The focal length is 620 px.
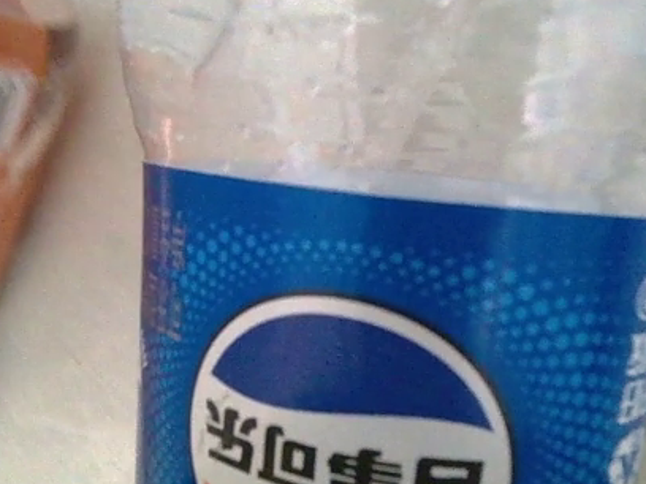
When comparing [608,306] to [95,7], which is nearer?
[608,306]

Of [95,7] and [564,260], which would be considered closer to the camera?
[564,260]

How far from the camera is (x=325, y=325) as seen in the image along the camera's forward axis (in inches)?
2.12

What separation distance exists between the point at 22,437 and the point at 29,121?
7.1 cm

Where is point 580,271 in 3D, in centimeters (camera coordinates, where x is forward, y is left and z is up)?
(5.1, -2.1, -0.2)

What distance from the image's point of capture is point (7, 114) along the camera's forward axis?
10.8cm

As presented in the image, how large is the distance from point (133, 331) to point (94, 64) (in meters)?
0.057

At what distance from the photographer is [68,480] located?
0.132 meters

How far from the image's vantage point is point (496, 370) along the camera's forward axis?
2.03 inches

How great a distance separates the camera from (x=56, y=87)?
0.119m

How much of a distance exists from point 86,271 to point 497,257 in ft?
0.341

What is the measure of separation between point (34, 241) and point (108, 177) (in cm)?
2.4

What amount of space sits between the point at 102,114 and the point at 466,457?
0.359 ft

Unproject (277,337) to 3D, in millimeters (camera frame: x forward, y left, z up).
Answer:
(55, 4, -9)

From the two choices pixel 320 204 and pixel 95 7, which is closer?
pixel 320 204

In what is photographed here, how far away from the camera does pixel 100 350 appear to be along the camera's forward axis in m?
0.130

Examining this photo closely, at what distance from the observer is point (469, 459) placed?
0.171ft

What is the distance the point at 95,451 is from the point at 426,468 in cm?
9.9

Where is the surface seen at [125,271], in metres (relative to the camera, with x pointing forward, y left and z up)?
(0.129, 0.041, -0.006)

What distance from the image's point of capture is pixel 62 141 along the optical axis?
13.6 centimetres

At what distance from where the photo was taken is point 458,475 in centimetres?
5.2
